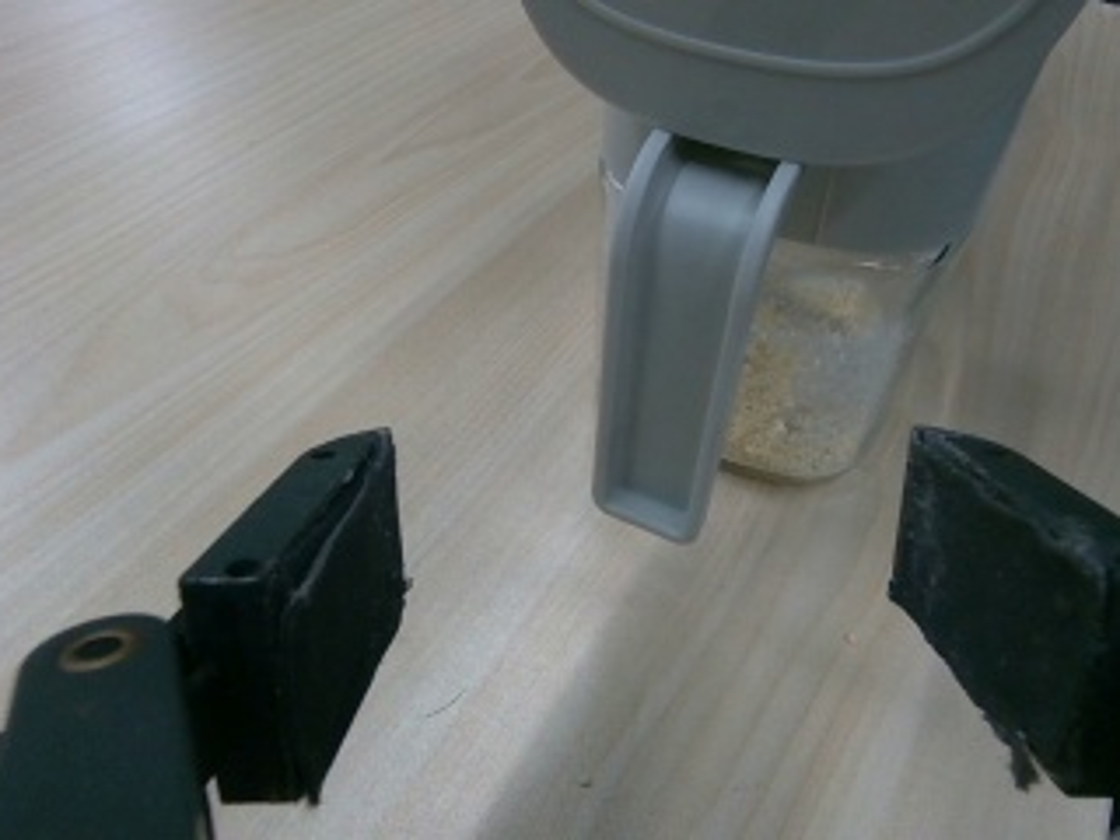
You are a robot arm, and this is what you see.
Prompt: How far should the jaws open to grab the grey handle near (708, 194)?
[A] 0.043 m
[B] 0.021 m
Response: B

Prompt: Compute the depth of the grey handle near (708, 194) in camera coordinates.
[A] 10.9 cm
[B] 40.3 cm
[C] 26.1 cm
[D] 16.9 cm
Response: A

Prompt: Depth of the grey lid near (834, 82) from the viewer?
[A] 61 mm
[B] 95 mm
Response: B

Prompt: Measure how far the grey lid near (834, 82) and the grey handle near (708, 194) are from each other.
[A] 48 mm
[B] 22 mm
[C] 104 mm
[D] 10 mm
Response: B

